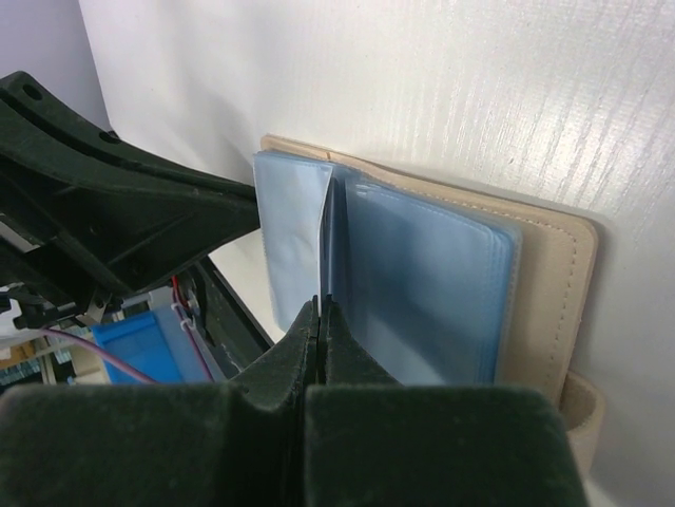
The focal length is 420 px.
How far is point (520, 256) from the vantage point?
4.11 inches

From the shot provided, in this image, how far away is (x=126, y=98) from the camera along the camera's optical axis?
0.443 metres

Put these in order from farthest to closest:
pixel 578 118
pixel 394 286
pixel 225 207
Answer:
1. pixel 225 207
2. pixel 394 286
3. pixel 578 118

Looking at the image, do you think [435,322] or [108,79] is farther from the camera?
[108,79]

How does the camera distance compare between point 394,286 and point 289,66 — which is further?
point 289,66

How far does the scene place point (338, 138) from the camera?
0.506ft

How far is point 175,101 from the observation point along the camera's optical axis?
304 millimetres

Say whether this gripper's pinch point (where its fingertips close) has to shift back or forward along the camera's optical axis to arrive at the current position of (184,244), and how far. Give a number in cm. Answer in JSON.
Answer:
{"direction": "forward", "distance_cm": 5.9}

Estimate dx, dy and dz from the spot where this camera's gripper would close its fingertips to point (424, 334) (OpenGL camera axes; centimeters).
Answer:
(3.2, -0.5, 2.1)

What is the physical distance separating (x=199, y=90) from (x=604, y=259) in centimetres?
24.4

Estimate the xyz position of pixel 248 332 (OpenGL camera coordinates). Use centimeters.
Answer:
(-7.4, -6.1, -33.1)

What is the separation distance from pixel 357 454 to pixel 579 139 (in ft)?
0.273

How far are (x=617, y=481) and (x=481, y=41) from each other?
11.3 cm

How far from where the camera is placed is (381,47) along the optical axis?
0.403 ft

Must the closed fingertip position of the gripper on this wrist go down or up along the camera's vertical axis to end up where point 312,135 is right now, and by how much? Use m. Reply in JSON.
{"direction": "up", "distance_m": 0.068}

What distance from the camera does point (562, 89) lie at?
8.5 centimetres

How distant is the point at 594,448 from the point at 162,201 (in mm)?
185

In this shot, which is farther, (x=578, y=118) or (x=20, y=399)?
(x=578, y=118)

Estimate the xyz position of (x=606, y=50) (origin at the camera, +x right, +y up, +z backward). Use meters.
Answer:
(0.050, 0.039, -0.077)

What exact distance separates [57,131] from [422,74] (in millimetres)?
157

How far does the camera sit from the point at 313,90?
15.7 centimetres

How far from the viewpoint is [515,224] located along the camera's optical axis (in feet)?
0.338

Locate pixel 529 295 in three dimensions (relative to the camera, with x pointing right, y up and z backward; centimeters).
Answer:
(4.9, -1.0, -10.6)

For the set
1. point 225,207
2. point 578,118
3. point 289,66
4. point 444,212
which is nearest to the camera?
point 578,118

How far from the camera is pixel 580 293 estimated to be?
0.313ft

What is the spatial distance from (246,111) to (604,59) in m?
0.169

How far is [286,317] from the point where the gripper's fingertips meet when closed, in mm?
70
